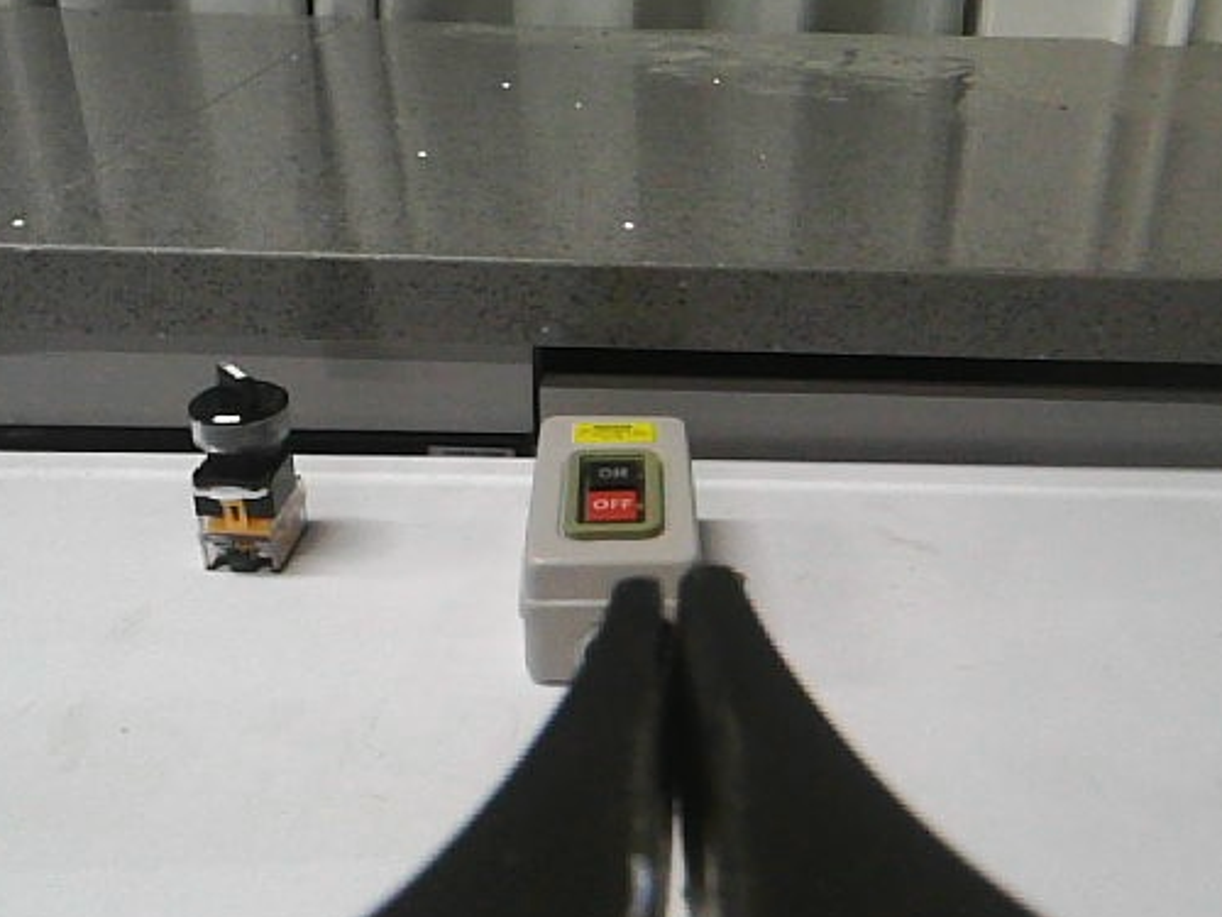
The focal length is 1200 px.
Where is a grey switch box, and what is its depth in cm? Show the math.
Location: (609, 522)
Edges: (526, 548), (697, 548)
Size in pixels = 697 - 526 = 171 px
Actual size ≈ 5.5 cm
Distance from the camera = focal length * actual size / size in pixels = 1200 * 5.5 / 171 = 38.6 cm
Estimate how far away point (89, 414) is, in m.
0.53
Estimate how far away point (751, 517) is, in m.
0.50
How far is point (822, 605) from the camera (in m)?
0.45
